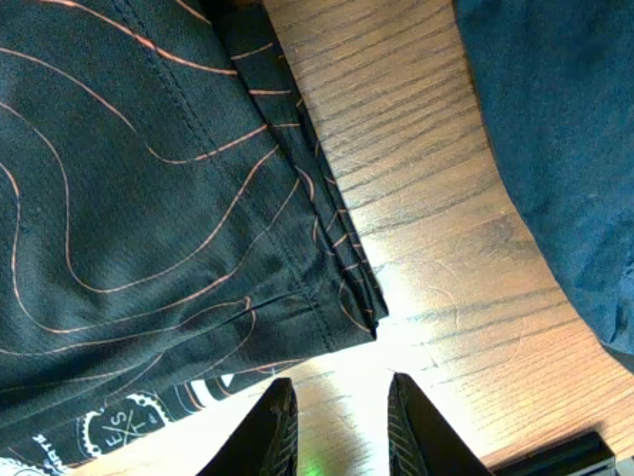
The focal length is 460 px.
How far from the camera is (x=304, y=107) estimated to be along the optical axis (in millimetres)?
157

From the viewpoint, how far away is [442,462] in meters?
0.059

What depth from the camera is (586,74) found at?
0.438 feet

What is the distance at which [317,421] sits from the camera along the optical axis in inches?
9.57

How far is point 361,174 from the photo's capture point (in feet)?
0.572

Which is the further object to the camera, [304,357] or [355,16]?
[304,357]

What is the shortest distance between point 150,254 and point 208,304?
0.104 feet

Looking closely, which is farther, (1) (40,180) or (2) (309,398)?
(2) (309,398)

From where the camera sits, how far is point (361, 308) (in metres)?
0.205

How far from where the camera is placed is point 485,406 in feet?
0.872

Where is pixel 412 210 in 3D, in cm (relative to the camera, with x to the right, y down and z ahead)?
(3.9, -1.1, 18.6)

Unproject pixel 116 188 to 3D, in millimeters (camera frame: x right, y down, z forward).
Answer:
(-68, -17, 160)

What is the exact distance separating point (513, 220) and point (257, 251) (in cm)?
11.1

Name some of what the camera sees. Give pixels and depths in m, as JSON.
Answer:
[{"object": "clothes", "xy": [73, 203], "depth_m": 0.159}, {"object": "dark blue garment", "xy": [629, 174], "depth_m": 0.152}]

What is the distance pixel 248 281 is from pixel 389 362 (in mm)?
89

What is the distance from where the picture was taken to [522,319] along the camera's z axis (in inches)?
9.15

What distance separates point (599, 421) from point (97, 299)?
0.316 metres

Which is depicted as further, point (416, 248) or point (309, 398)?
point (309, 398)
